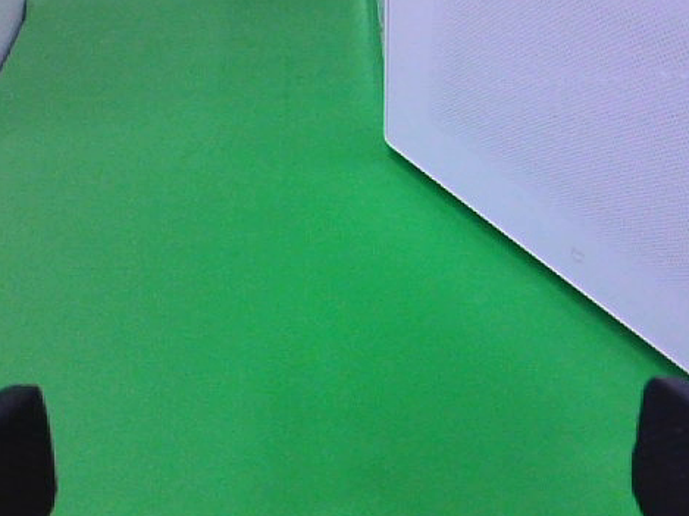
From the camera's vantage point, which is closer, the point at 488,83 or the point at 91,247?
the point at 488,83

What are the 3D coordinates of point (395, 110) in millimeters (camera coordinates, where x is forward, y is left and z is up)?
(504, -36, 103)

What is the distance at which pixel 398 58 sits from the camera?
0.469 metres

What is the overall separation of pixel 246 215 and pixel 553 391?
24.0cm

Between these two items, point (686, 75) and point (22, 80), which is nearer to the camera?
point (686, 75)

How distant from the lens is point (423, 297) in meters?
0.461

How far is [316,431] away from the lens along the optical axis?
40.4 cm

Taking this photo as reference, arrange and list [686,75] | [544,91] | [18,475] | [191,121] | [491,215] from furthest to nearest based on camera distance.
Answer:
[191,121], [491,215], [544,91], [686,75], [18,475]

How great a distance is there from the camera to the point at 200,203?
1.728 feet

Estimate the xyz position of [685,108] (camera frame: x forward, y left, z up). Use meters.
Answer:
(0.310, -0.145, 0.064)

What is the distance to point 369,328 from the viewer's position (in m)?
0.448

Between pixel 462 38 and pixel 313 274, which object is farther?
pixel 313 274

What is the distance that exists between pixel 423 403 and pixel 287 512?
0.096 metres

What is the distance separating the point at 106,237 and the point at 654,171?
35.5 centimetres

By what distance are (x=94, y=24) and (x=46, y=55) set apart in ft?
0.193

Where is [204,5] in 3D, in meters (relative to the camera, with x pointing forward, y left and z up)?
(0.706, 0.136, 0.246)

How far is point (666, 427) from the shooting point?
0.112 meters

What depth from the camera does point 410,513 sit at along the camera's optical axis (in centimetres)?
37.2

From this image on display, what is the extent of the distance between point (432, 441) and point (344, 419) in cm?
5.0

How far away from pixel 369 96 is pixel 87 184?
234 mm

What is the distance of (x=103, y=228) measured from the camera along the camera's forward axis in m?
0.515

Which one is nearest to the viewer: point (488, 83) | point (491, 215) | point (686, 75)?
point (686, 75)

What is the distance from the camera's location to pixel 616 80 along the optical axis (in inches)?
13.07
